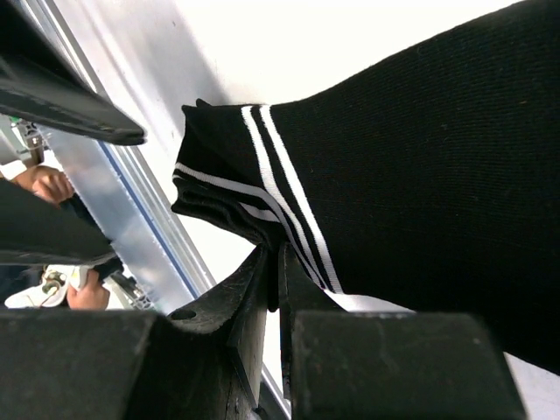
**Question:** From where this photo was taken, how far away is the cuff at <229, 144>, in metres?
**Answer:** Depth: 0.136 m.

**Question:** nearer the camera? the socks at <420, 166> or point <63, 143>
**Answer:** The socks at <420, 166> sits closer.

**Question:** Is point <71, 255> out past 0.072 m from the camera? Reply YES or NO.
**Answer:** YES

